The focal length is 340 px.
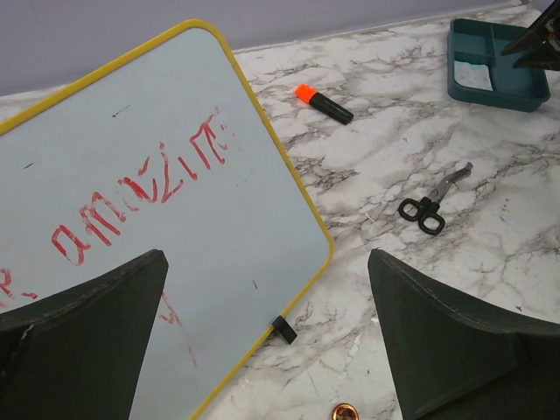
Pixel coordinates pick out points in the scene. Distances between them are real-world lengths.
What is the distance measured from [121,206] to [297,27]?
56.1cm

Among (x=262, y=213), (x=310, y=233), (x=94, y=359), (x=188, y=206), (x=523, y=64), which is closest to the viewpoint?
(x=94, y=359)

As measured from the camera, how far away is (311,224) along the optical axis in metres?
0.371

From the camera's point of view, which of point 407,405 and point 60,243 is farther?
point 60,243

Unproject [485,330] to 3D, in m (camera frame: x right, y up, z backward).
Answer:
(0.039, -0.022, -0.065)

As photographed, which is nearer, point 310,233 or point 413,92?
point 310,233

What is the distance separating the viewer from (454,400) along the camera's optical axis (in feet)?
0.252

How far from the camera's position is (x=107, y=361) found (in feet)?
0.328

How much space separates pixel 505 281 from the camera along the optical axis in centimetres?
41.2

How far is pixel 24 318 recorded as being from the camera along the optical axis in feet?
0.251

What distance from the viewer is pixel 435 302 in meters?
0.088

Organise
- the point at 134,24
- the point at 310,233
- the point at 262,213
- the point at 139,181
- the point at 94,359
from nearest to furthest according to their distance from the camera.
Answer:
the point at 94,359
the point at 139,181
the point at 262,213
the point at 310,233
the point at 134,24

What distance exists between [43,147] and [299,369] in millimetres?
304

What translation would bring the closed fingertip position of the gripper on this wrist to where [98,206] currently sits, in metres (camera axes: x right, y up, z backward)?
(-0.126, 0.025, -0.095)

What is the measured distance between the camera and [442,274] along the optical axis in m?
0.416

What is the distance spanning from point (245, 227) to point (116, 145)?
0.129 metres

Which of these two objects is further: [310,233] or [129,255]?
[310,233]

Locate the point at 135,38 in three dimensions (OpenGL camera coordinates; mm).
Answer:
(-254, 301, -583)

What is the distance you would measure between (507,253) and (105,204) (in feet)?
1.498

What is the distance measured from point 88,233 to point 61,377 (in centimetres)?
18.6

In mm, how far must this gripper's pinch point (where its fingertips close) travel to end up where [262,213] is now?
182

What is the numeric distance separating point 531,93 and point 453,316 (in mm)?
678

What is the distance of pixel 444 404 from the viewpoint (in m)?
0.082

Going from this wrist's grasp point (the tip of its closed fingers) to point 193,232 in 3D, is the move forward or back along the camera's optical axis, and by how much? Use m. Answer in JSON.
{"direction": "forward", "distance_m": 0.141}

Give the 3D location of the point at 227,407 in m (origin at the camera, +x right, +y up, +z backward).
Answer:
(-0.055, -0.194, -0.341)

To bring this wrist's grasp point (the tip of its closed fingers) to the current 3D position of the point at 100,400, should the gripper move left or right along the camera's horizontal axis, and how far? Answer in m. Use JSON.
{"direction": "left", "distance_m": 0.045}

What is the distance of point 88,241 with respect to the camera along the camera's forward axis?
243 millimetres
